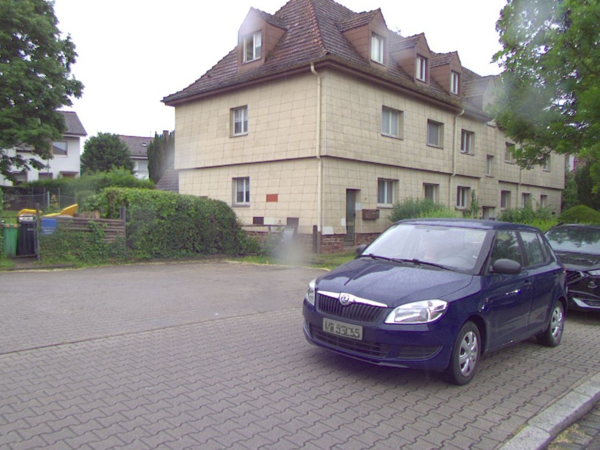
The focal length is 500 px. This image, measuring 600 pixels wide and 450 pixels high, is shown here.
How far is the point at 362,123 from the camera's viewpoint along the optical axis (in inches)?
721

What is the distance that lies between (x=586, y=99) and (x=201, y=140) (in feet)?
43.8

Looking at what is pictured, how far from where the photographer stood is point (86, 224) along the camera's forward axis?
1289cm

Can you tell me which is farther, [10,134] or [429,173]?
[10,134]

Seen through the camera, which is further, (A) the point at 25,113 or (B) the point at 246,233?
(A) the point at 25,113

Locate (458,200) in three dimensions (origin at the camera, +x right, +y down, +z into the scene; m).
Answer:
(7.37, -1.13, 25.15)

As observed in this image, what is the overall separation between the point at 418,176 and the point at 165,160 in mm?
19877

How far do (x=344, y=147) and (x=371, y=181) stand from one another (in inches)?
86.8

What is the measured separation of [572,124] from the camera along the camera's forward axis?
515 inches

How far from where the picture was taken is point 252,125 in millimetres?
18767

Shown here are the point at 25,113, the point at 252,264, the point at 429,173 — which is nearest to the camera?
the point at 252,264

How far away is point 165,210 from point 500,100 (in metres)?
9.80

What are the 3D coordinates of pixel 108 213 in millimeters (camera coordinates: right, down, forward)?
(-6018, -357, 15010)

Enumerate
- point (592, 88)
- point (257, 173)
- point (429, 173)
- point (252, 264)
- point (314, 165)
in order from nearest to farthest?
1. point (592, 88)
2. point (252, 264)
3. point (314, 165)
4. point (257, 173)
5. point (429, 173)

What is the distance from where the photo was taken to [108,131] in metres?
50.7

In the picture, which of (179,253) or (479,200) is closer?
(179,253)

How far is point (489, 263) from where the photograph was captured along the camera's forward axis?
5.16 metres

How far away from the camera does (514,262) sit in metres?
6.10

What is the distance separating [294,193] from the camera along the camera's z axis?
58.3 feet

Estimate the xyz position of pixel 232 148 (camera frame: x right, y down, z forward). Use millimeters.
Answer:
(-2659, -2888, 19449)

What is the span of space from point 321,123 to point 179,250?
6127 millimetres

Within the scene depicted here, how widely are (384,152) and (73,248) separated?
1185 centimetres

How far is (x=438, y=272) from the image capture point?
492 cm
